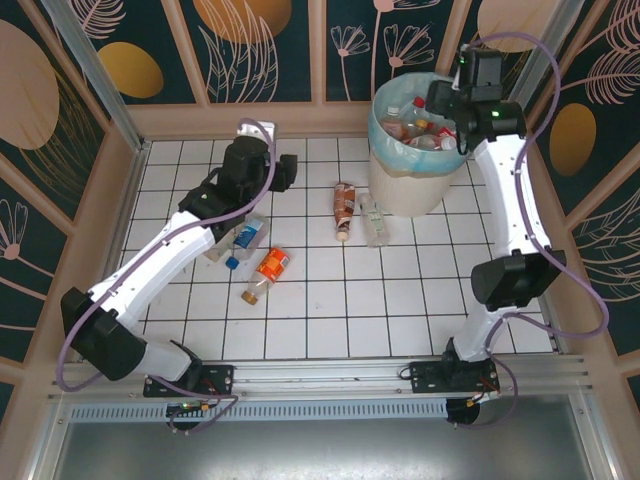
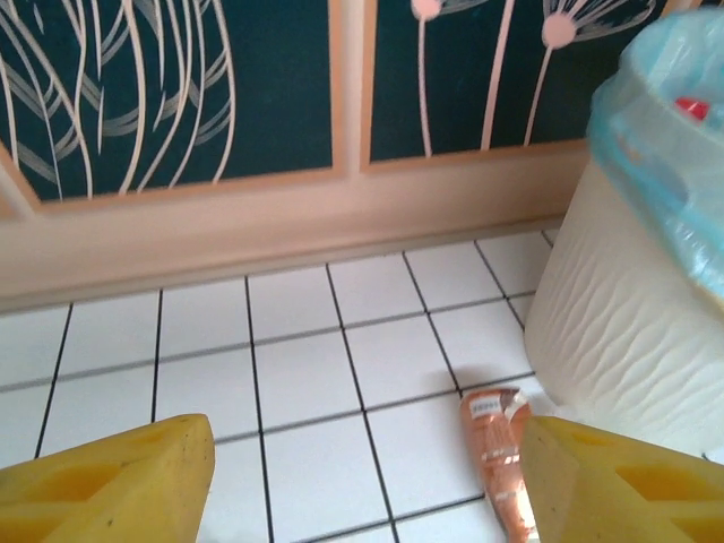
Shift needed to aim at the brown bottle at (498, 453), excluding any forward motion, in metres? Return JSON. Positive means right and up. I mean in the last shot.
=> {"right_m": 0.11, "up_m": -0.22}
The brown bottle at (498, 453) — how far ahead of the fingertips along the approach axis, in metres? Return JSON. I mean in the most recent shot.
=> {"value_m": 0.19}
